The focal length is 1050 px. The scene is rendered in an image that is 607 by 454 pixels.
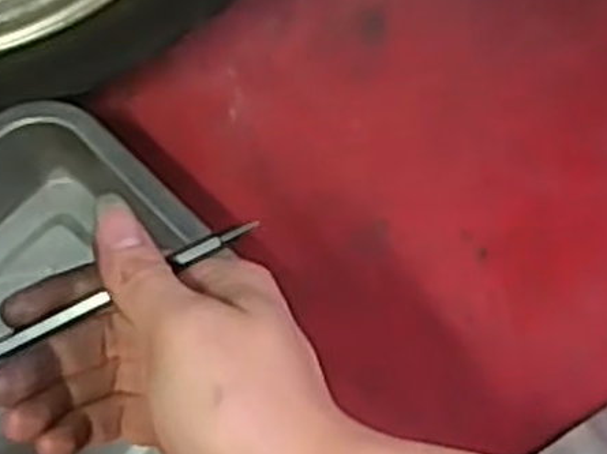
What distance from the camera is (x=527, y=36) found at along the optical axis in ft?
1.97

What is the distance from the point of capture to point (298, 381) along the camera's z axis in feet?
1.07

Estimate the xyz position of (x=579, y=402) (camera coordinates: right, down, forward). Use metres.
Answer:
(0.137, 0.087, 0.512)

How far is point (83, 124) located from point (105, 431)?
0.20 meters

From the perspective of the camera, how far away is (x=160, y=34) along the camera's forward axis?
21.82 inches

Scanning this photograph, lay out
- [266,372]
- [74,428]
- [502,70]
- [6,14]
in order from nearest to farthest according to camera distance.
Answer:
[266,372] < [74,428] < [6,14] < [502,70]

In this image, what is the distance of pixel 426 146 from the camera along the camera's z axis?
1.909ft

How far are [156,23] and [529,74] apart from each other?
21.0 cm

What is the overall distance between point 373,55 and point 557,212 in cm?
14.2

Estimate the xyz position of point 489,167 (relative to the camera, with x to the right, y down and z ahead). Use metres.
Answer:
(0.102, -0.033, 0.573)

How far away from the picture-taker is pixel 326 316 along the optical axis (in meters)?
0.54

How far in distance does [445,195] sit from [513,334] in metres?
0.09

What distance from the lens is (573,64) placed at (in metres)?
0.59

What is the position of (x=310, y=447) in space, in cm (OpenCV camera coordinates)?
(0.2, 6.6, 31.4)

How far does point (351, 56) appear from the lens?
1.992 feet

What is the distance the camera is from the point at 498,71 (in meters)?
0.59

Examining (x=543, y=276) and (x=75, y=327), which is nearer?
(x=75, y=327)

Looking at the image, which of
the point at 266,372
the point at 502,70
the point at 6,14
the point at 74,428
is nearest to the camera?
the point at 266,372

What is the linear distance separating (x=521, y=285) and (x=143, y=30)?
23.6 centimetres

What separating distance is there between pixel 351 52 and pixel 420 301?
0.16m

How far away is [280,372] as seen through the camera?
0.33 metres

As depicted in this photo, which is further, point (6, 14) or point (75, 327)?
point (6, 14)

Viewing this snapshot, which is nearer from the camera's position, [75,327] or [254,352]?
[254,352]
